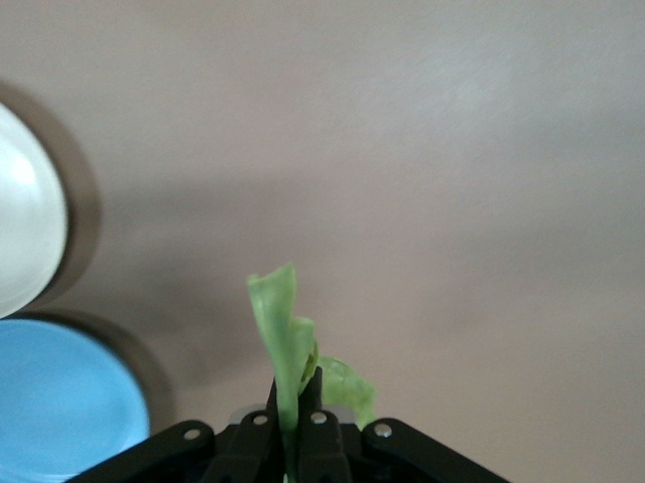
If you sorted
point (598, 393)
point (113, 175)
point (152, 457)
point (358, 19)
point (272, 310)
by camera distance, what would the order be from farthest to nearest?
point (598, 393)
point (113, 175)
point (358, 19)
point (272, 310)
point (152, 457)

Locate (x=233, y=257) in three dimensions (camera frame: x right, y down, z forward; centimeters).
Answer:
(-7.9, 1.2, 33.7)

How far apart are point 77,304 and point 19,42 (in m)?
0.212

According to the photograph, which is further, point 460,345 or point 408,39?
point 460,345

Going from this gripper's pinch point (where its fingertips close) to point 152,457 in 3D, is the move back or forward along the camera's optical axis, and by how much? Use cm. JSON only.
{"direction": "back", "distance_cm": 6.6}

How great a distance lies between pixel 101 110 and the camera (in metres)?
0.306

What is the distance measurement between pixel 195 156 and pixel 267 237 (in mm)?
89

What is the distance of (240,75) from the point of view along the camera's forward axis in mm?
302

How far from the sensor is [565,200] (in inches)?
13.04

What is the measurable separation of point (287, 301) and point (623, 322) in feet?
1.193

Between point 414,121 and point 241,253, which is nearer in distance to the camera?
point 414,121

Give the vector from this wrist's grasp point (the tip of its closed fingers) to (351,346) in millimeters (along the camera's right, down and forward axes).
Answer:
(35, 36, 196)

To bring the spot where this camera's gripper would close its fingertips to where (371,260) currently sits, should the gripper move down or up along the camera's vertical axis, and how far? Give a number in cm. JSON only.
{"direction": "up", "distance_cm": 4.5}

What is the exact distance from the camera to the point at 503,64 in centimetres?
30.5

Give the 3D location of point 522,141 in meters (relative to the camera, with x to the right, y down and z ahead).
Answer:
(0.163, -0.084, 0.319)

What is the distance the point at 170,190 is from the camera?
322 mm

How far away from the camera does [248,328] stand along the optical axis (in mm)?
353

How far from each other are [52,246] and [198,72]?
0.176m

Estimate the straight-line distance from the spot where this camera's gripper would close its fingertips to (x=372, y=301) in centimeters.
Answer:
19.3

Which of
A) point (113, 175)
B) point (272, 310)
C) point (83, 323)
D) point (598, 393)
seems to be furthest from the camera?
point (598, 393)

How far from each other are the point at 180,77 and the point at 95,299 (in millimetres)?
205

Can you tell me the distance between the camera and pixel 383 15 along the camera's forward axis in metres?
0.295

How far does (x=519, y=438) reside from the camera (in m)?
0.388

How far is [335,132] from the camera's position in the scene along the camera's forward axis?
31.4 cm

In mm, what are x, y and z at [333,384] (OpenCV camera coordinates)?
(3, 56, 153)

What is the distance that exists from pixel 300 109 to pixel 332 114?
25mm

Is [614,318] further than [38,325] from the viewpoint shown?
Yes
